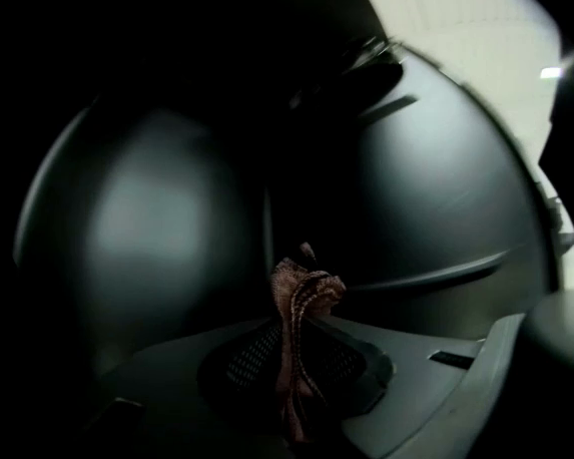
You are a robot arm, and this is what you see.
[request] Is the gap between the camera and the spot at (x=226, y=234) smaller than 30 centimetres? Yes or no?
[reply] yes
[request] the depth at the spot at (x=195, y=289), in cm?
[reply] I'd estimate 14.8 centimetres.
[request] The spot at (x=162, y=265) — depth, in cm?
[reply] 12.9 centimetres.
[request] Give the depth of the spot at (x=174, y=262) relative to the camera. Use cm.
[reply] Close to 13.9 centimetres.
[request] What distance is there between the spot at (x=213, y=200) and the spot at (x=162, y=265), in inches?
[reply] Best guess: 4.0 inches.
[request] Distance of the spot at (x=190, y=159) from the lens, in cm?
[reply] I'd estimate 17.6 centimetres.
